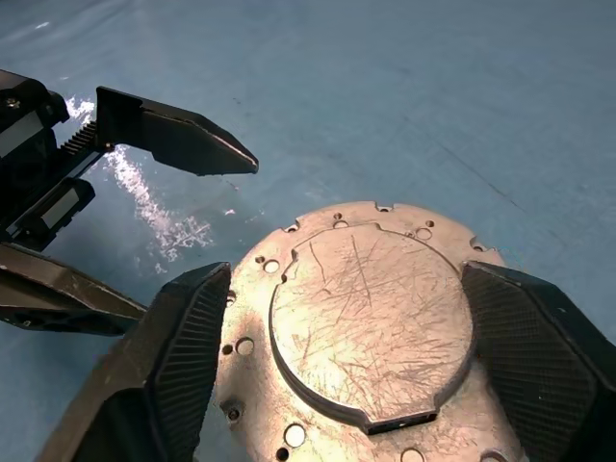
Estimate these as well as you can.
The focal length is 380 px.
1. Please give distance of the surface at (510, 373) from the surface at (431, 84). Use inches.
8.9 in
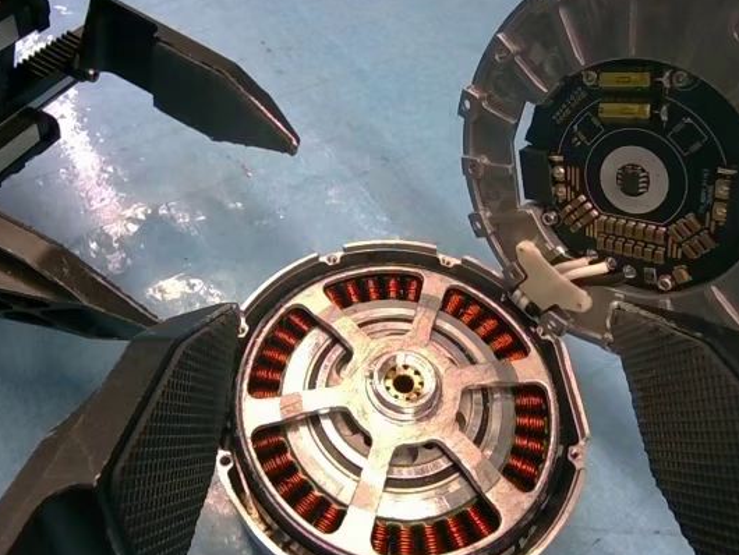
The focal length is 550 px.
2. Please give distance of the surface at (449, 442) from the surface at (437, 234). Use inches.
4.1 in
